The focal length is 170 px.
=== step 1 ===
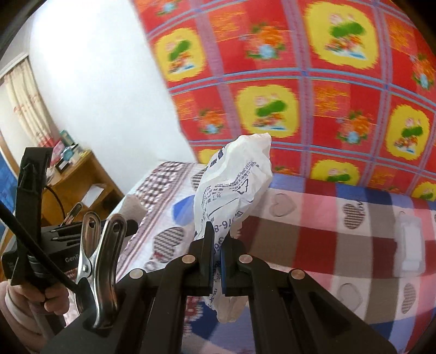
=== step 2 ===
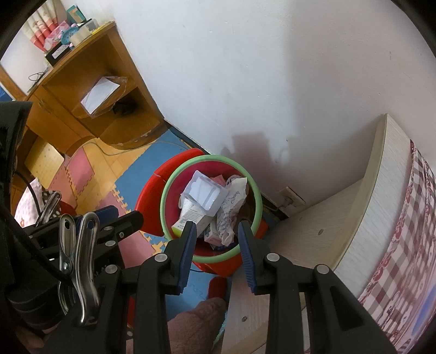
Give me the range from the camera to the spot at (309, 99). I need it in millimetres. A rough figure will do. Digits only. 210
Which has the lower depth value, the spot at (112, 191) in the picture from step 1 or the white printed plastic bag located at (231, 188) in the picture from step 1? white printed plastic bag located at (231, 188) in the picture from step 1
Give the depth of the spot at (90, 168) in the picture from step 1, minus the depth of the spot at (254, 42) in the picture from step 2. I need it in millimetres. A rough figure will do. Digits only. 1032
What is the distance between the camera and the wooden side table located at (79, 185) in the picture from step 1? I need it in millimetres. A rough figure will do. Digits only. 1178
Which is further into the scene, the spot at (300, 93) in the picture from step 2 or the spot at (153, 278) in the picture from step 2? spot at (300, 93) in the picture from step 2
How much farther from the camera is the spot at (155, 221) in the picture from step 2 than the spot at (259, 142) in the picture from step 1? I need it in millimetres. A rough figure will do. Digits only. 325
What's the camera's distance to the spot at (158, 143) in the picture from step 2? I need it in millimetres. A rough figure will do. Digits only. 1033
